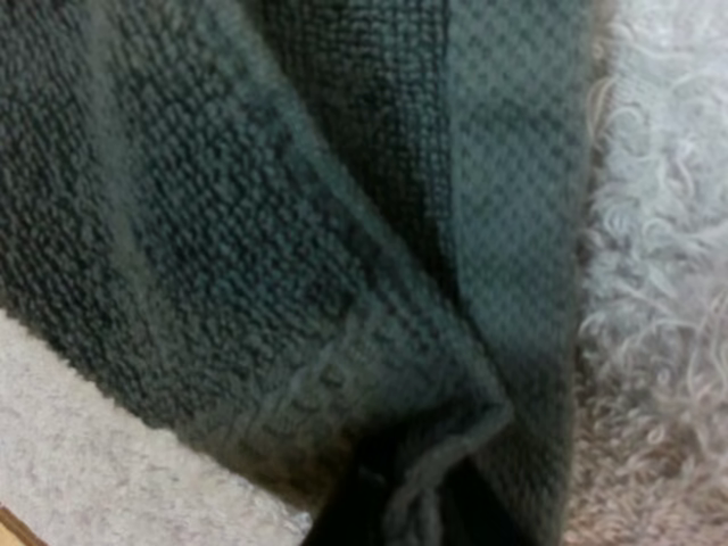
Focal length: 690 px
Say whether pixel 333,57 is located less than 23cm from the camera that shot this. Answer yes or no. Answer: Yes.
